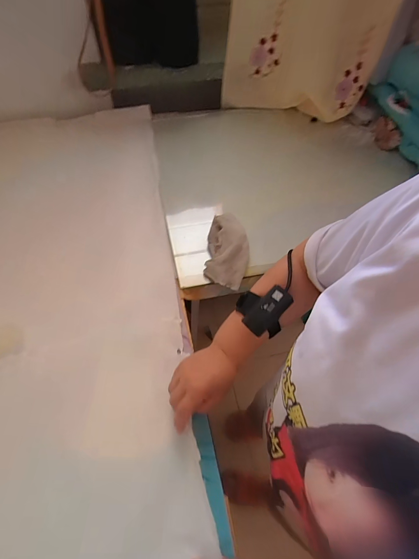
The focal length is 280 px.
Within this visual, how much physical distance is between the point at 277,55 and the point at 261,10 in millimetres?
95

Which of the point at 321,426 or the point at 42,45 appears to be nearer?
the point at 321,426

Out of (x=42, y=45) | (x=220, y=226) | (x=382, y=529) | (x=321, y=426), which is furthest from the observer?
(x=42, y=45)

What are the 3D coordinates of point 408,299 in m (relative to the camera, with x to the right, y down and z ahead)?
(0.142, 0.016, 0.202)

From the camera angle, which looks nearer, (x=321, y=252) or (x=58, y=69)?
(x=321, y=252)

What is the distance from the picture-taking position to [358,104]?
0.828 meters

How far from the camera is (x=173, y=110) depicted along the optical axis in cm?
89.0

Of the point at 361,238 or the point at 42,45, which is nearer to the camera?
the point at 361,238

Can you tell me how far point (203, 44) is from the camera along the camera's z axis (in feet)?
2.999

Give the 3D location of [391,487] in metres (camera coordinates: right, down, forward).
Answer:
(0.126, 0.144, 0.184)

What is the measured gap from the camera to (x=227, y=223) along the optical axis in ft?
1.912

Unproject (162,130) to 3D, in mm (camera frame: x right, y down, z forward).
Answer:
(-141, -435, 883)

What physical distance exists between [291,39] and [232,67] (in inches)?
5.93

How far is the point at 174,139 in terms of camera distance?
92.9 cm

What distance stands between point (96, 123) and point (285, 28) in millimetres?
533

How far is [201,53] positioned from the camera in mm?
956

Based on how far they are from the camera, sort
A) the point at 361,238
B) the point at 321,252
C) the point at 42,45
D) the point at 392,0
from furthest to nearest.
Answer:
1. the point at 392,0
2. the point at 42,45
3. the point at 321,252
4. the point at 361,238

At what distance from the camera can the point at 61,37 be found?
68.6 cm

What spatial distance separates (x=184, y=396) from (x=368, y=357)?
0.807 ft

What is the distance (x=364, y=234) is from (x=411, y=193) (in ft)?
0.155

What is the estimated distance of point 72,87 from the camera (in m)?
0.770

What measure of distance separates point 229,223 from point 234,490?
3.177ft

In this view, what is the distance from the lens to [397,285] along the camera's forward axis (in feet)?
0.686
